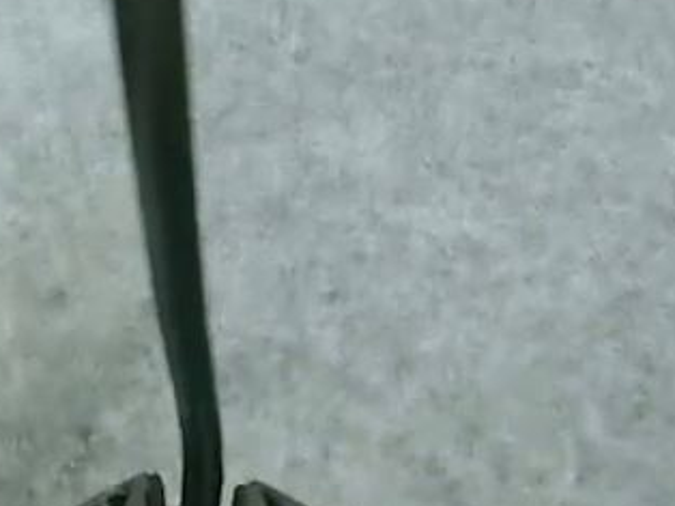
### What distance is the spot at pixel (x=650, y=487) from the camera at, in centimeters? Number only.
23.6

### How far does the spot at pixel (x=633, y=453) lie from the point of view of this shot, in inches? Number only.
9.5

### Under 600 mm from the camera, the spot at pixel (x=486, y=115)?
Yes.

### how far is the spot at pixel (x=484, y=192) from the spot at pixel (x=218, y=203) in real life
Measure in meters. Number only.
0.081

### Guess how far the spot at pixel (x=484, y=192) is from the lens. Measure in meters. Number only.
0.300

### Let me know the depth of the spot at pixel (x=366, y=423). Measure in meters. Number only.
0.248

